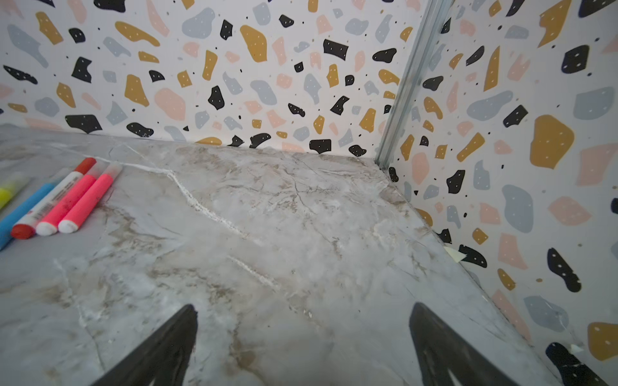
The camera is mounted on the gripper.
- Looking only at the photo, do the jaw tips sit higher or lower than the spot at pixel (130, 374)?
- The jaw tips are higher in the photo.
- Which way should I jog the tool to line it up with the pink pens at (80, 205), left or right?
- For the pink pens at (80, 205), it's left.
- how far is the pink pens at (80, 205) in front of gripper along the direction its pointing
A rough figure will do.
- Around 6 in to go.
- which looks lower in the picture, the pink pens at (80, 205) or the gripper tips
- The gripper tips are lower in the picture.
